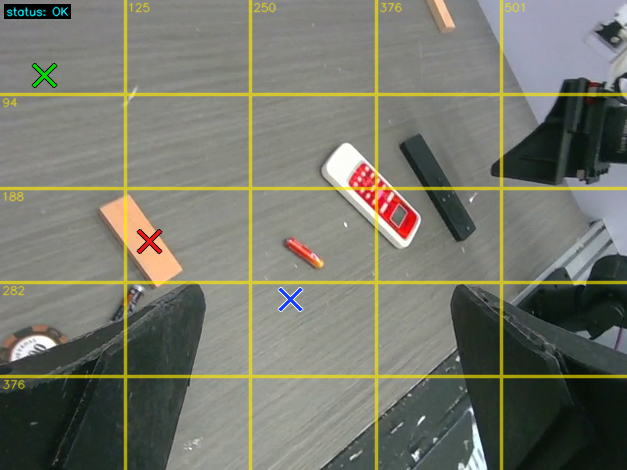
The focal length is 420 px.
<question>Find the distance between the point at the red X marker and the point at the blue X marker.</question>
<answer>I'd say 5.4 inches.</answer>
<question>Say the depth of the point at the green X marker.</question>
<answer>It's 14.1 inches away.</answer>
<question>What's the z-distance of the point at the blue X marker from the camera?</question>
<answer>Looks like 16.1 inches.</answer>
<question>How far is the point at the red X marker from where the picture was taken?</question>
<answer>Its depth is about 13.7 inches.</answer>
